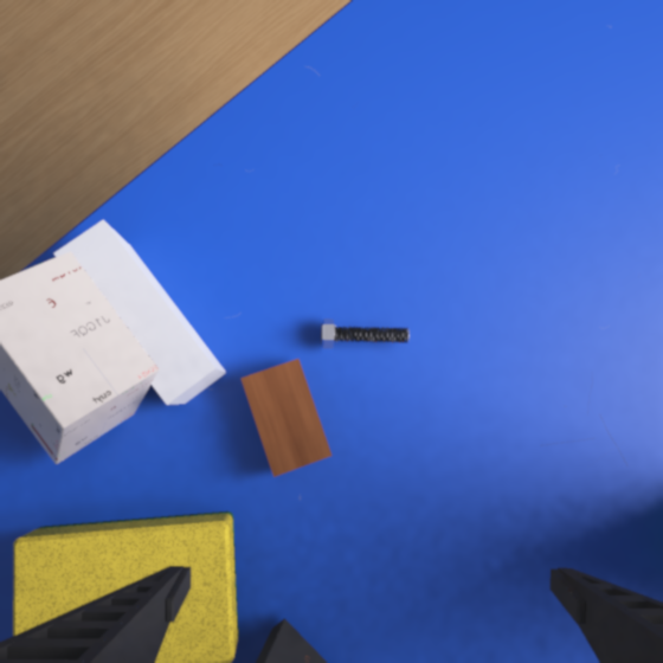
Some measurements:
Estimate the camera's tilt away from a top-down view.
8°
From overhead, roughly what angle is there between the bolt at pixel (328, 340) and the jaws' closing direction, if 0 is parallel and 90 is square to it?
0°
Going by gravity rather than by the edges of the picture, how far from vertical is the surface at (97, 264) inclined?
90°
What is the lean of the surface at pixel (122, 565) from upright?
90°
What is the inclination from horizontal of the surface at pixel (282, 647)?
64°
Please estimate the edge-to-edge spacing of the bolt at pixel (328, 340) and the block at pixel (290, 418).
1.6 centimetres
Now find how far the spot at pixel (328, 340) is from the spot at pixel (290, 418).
5.0 centimetres
